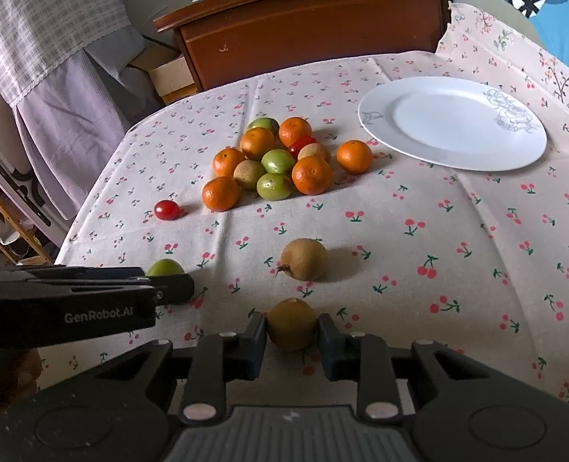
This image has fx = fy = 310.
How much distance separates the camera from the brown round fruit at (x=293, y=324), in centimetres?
It's roughly 13.3 cm from the lens.
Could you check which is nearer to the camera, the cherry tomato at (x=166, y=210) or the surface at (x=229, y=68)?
The cherry tomato at (x=166, y=210) is the nearer one.
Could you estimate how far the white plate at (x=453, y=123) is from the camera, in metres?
It's 0.272 m away.
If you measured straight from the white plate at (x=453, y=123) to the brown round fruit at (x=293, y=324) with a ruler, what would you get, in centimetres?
26.8 cm
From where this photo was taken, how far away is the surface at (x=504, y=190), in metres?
Around 0.201 m.
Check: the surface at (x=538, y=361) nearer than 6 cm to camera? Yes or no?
No
